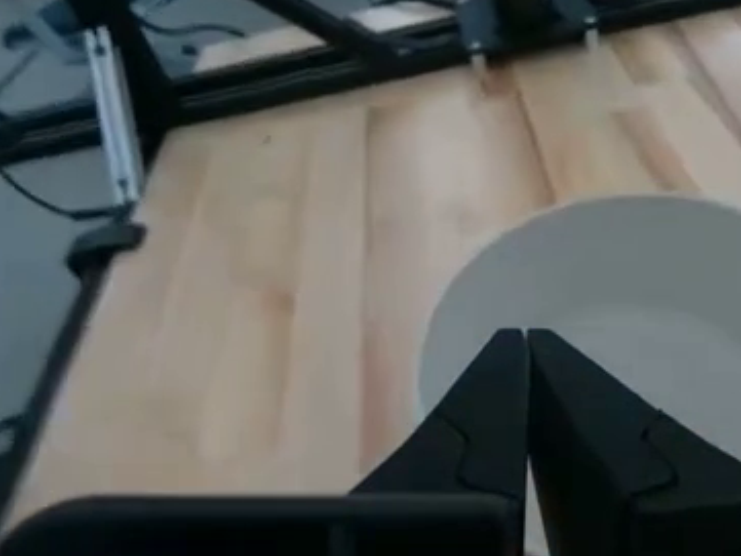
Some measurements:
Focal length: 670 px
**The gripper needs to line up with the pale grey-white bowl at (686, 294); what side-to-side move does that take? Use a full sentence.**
With respect to the gripper tips, the lateral displacement of the pale grey-white bowl at (686, 294) is 3.7 in to the right.

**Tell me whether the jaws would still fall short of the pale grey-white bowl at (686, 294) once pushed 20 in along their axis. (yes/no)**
No.

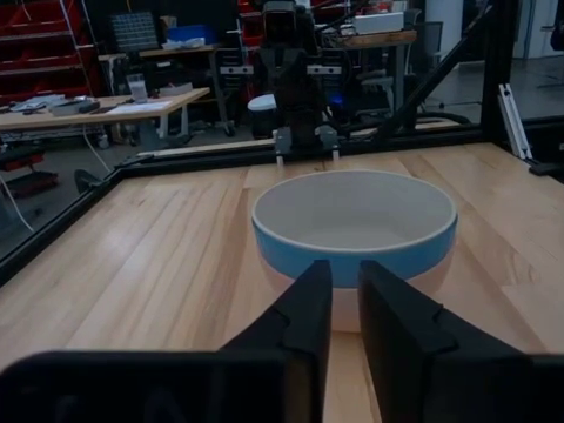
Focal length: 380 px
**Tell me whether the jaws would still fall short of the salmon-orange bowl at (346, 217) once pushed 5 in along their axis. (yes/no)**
Yes.

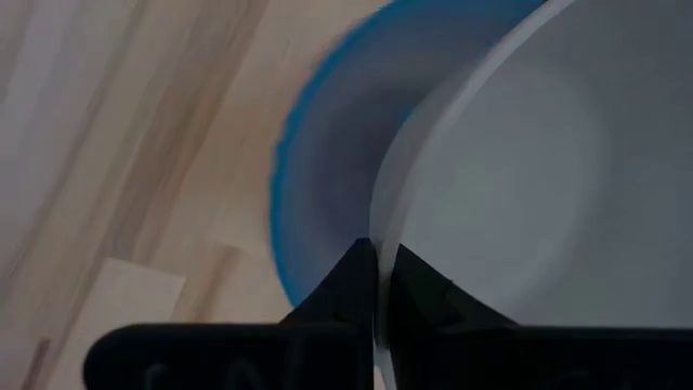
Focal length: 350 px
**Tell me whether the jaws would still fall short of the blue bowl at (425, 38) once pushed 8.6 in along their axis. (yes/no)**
No.

